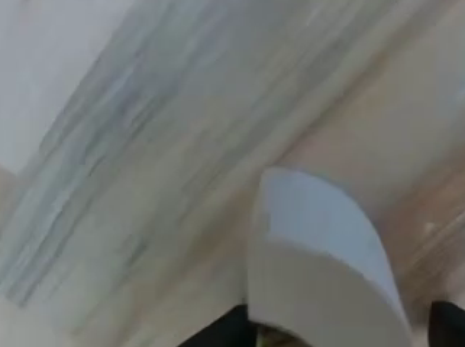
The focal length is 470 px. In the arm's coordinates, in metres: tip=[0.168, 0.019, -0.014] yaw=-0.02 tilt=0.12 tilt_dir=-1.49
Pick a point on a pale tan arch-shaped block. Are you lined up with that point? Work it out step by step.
Pale tan arch-shaped block: at (329, 305)
Spot straight below the gripper: (341, 326)
Gap right in the image ≈ -0.004 m
Gap up in the image ≈ 0.020 m
Image right, in the arm's axes = (cos(yaw), sin(yaw)) = (cos(-0.02), sin(-0.02)) = (1.000, -0.020)
Image up, in the arm's axes = (-sin(yaw), cos(yaw)) = (0.020, 1.000)
Move = gap right × image right + gap up × image up = -0.004 × (1.000, -0.020) + 0.020 × (0.020, 1.000) = (-0.004, 0.020) m
Target = tip + move = (0.168, 0.019) + (-0.004, 0.020) = (0.164, 0.039) m
Length of the move = √((-0.004)² + 0.020²) = 0.02040 m
Lined up (within 0.02 m)? 0.02040 ≥ 0.02, so no
